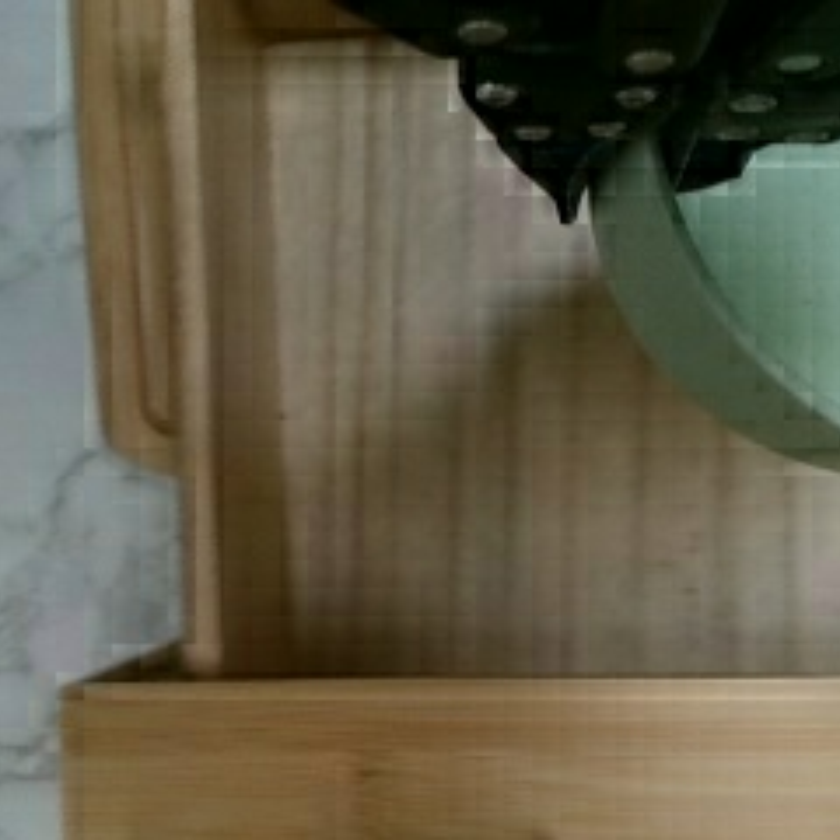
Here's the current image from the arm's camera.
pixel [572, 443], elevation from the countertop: 3.5 cm
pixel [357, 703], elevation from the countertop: 13.5 cm
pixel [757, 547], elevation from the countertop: 3.5 cm
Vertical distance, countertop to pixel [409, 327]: 3.4 cm
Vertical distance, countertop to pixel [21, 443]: 0.0 cm
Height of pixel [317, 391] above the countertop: 3.5 cm
